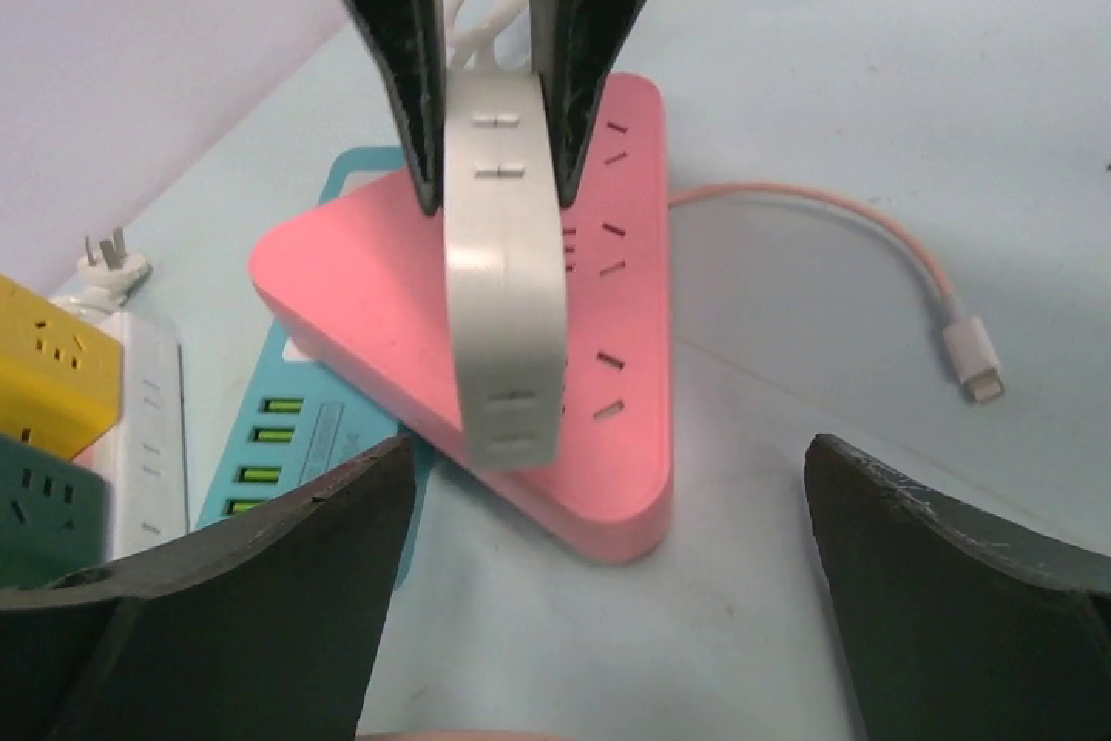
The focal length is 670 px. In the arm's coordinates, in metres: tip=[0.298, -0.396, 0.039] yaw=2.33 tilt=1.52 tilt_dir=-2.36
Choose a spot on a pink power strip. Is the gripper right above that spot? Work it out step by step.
Pink power strip: pixel (346, 266)
Going straight down, the gripper lands at: (610, 456)
Gap right in the image ≈ -0.062 m
Gap up in the image ≈ 0.055 m
Image right, in the arm's axes = (cos(yaw), sin(yaw)) = (cos(2.33), sin(2.33)) = (-0.688, 0.725)
Image up, in the arm's axes = (-sin(yaw), cos(yaw)) = (-0.725, -0.688)
Move = gap right · image right + gap up · image up = -0.062 · (-0.688, 0.725) + 0.055 · (-0.725, -0.688) = (0.003, -0.083) m
New position = tip + move = (0.298, -0.396) + (0.003, -0.083) = (0.301, -0.479) m
Distance to move = √(0.003² + (-0.083)²) = 0.083 m
Lined up (within 0.02 m)? 0.083 ≥ 0.02, so no
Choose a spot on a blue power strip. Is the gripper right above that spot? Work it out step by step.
Blue power strip: pixel (310, 423)
Going straight down, the gripper lands at: (610, 456)
Gap right in the image ≈ -0.085 m
Gap up in the image ≈ 0.024 m
Image right, in the arm's axes = (cos(yaw), sin(yaw)) = (cos(2.33), sin(2.33)) = (-0.688, 0.725)
Image up, in the arm's axes = (-sin(yaw), cos(yaw)) = (-0.725, -0.688)
Move = gap right · image right + gap up · image up = -0.085 · (-0.688, 0.725) + 0.024 · (-0.725, -0.688) = (0.041, -0.078) m
New position = tip + move = (0.298, -0.396) + (0.041, -0.078) = (0.339, -0.474) m
Distance to move = √(0.041² + (-0.078)²) = 0.088 m
Lined up (within 0.02 m)? 0.088 ≥ 0.02, so no
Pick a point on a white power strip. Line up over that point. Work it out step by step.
White power strip: pixel (138, 454)
Going straight down, the gripper lands at: (610, 456)
Gap right in the image ≈ -0.203 m
Gap up in the image ≈ 0.052 m
Image right, in the arm's axes = (cos(yaw), sin(yaw)) = (cos(2.33), sin(2.33)) = (-0.688, 0.725)
Image up, in the arm's axes = (-sin(yaw), cos(yaw)) = (-0.725, -0.688)
Move = gap right · image right + gap up · image up = -0.203 · (-0.688, 0.725) + 0.052 · (-0.725, -0.688) = (0.102, -0.183) m
New position = tip + move = (0.298, -0.396) + (0.102, -0.183) = (0.400, -0.579) m
Distance to move = √(0.102² + (-0.183)²) = 0.210 m
Already lined up (within 0.02 m)? 0.210 ≥ 0.02, so no
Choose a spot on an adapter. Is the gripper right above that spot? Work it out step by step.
Adapter: pixel (37, 358)
Going straight down, the gripper lands at: (610, 456)
Gap right in the image ≈ -0.215 m
Gap up in the image ≈ 0.074 m
Image right, in the arm's axes = (cos(yaw), sin(yaw)) = (cos(2.33), sin(2.33)) = (-0.688, 0.725)
Image up, in the arm's axes = (-sin(yaw), cos(yaw)) = (-0.725, -0.688)
Move = gap right · image right + gap up · image up = -0.215 · (-0.688, 0.725) + 0.074 · (-0.725, -0.688) = (0.094, -0.207) m
New position = tip + move = (0.298, -0.396) + (0.094, -0.207) = (0.392, -0.603) m
Distance to move = √(0.094² + (-0.207)²) = 0.227 m
Lined up (within 0.02 m)? 0.227 ≥ 0.02, so no
